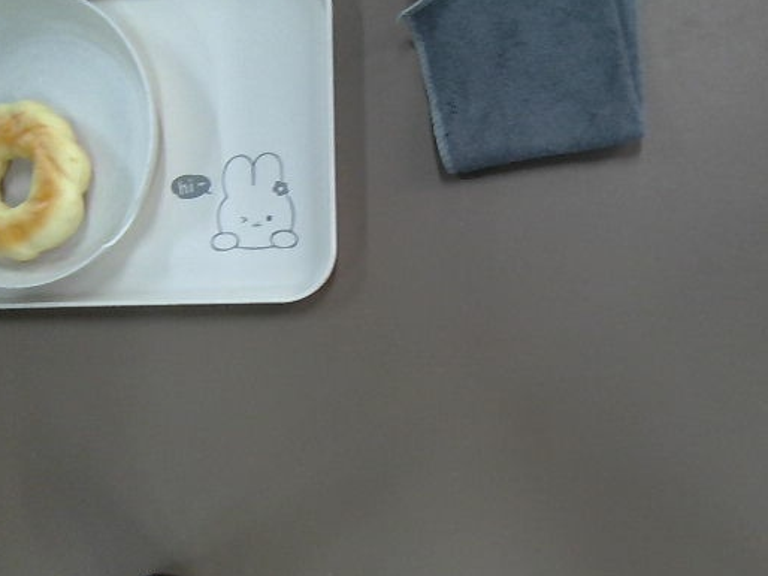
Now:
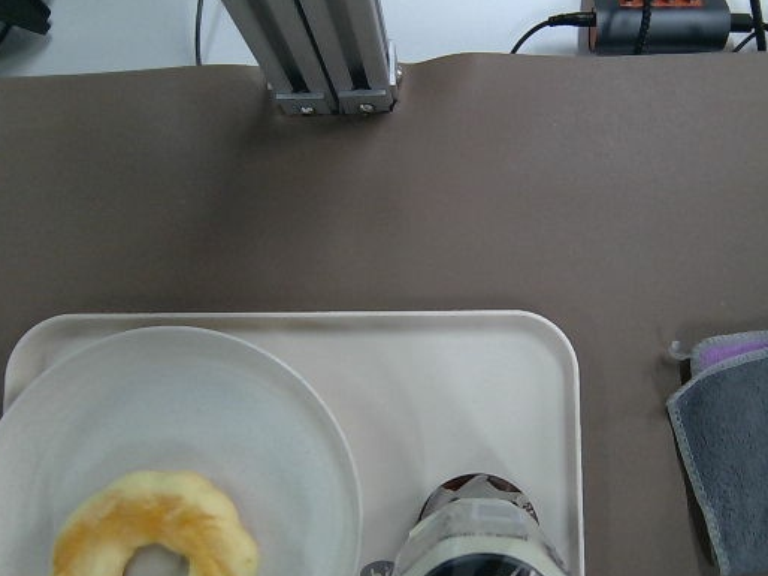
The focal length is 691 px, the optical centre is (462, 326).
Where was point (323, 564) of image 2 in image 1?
[141, 176]
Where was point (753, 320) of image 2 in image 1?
out of view
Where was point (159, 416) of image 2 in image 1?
[24, 72]
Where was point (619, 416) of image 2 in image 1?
[373, 48]
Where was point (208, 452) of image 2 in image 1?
[59, 97]
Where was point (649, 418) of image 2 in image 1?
[400, 48]
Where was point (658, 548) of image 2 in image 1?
[402, 155]
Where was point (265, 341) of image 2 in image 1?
[99, 9]
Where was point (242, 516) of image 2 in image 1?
[84, 143]
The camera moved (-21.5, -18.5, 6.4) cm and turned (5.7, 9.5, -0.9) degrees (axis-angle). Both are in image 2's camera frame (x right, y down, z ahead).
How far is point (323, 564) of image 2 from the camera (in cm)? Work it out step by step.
Same point in image 1: (141, 176)
Lens distortion: small
Corrected for the turn = (141, 176) rotated by (-5.7, -9.5, 0.9) degrees = (-2, 229)
Parallax in y = 229 - 564 = -335 px
Pixels from centre = 229 - 326 = -97 px
Depth = (focal length × move down - pixels from centre × move ahead) / parallax = (691 × (-18.5) - (-97) × 6.4) / (-335) = (-12783.5 - (-620.8)) / (-335) = -12162.7 / (-335) = 36.3 cm
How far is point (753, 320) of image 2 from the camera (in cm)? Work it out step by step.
Same point in image 1: out of view, so can't triangulate
Estimated depth ≈ 38.7 cm
